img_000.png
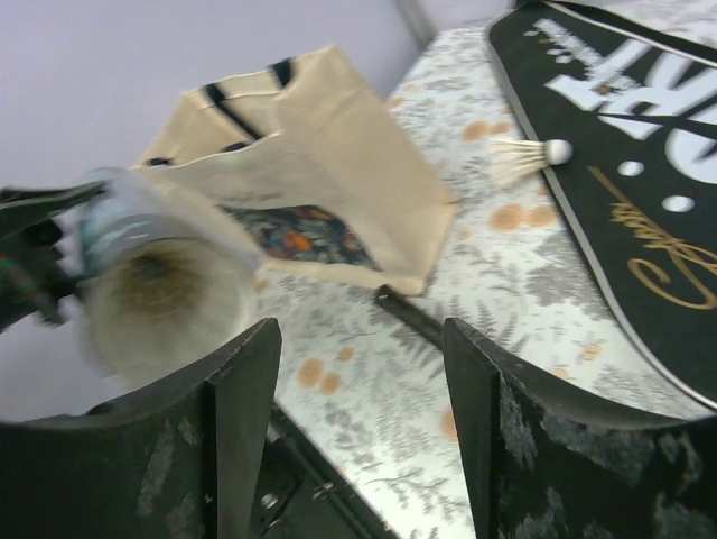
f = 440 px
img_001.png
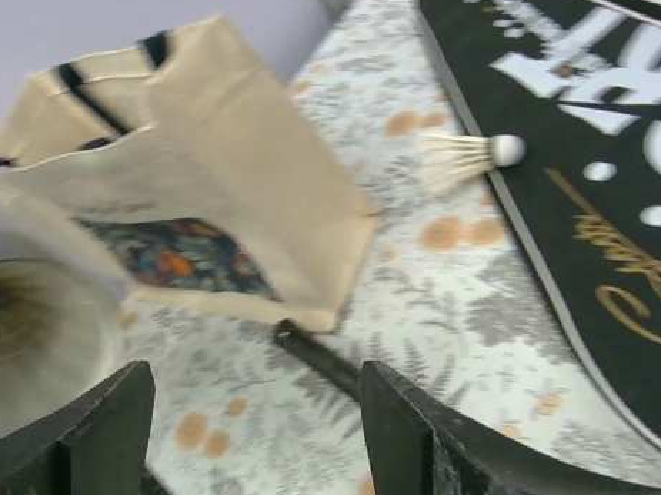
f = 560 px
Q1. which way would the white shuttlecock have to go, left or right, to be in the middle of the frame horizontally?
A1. Left.

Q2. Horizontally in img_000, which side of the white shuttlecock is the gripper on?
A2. Left.

